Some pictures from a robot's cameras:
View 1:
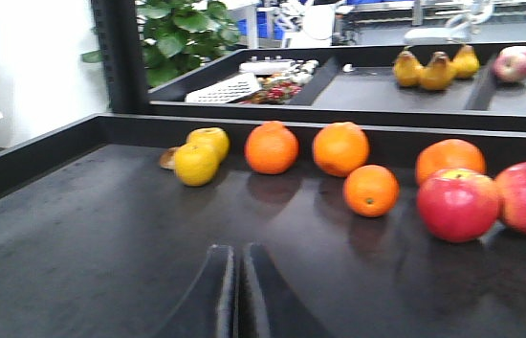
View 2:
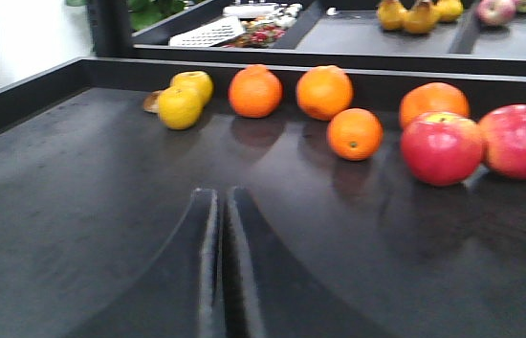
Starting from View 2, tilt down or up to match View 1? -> up
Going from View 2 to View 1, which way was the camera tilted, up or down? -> up
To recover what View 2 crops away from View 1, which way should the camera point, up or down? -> up
